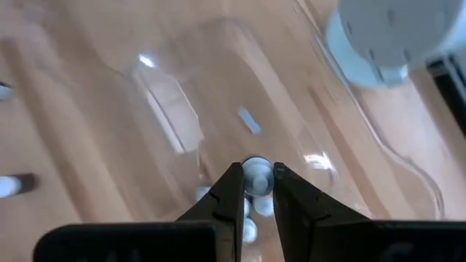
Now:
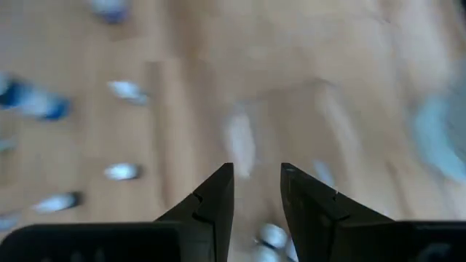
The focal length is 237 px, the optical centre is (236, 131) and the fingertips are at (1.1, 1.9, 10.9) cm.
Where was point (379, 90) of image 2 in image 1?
[287, 17]
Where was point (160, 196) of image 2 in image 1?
[72, 202]
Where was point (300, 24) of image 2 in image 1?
out of view
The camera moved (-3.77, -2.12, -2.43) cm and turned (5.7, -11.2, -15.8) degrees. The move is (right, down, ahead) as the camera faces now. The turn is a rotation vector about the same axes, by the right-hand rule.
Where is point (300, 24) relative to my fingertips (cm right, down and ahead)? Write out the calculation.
Match in image 1: out of view, so can't triangulate
Depth ~ 30.4 cm
Right of the camera ~ 8.2 cm
Down from the camera ~ -13.9 cm
From the fingertips = (right, down, depth) - fingertips = (8.2, -13.9, 30.4) - (1.1, 1.9, 10.9) = (7.1, -15.8, 19.5) cm
Between the fingers? no
